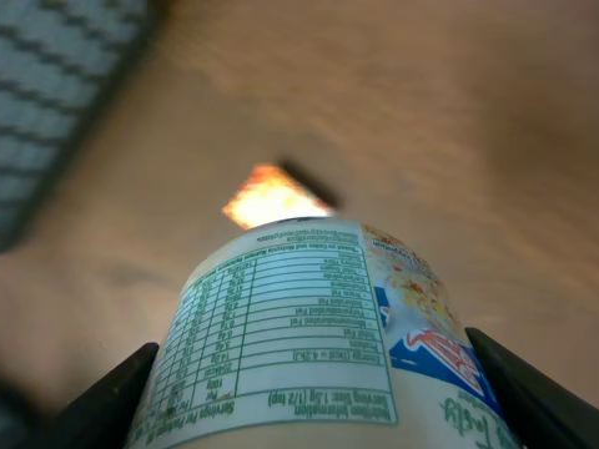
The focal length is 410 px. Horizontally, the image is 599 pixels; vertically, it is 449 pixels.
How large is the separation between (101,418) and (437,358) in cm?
5.4

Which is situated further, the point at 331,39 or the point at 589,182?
the point at 331,39

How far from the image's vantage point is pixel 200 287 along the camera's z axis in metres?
0.089

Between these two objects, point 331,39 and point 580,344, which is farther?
point 331,39

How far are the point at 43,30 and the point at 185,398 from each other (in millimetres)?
347

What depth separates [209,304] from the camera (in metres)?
0.081

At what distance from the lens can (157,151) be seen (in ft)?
1.338

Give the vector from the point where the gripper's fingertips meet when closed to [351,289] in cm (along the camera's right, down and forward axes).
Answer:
(0.9, -2.2, -1.9)

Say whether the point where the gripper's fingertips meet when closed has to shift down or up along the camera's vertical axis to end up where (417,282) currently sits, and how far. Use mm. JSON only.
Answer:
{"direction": "up", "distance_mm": 22}

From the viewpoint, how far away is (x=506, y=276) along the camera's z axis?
12.47 inches

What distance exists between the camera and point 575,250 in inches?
12.03

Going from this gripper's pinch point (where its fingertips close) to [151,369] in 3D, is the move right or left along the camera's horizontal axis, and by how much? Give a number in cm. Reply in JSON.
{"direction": "left", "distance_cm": 3.0}

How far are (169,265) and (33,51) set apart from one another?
20.7 cm

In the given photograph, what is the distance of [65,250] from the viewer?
42.6 centimetres

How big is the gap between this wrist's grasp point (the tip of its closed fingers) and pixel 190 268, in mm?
311

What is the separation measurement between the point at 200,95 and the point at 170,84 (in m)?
0.038

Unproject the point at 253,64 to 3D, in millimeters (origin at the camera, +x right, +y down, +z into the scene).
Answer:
(-44, -155, 389)

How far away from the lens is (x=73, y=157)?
0.419m

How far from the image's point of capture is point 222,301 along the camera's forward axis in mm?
79

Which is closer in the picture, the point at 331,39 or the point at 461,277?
the point at 461,277

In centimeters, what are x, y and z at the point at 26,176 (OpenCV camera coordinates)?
(-25.9, -4.6, 38.5)

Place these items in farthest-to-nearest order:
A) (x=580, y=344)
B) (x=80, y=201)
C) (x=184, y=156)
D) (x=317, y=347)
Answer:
1. (x=80, y=201)
2. (x=184, y=156)
3. (x=580, y=344)
4. (x=317, y=347)

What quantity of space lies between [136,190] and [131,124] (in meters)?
0.070

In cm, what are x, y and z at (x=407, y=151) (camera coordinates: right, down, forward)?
(9.2, -6.2, 34.5)

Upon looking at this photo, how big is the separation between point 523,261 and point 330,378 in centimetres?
30.6

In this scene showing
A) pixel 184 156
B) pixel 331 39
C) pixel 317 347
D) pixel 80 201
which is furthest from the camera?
pixel 80 201

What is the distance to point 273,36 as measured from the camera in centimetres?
38.6
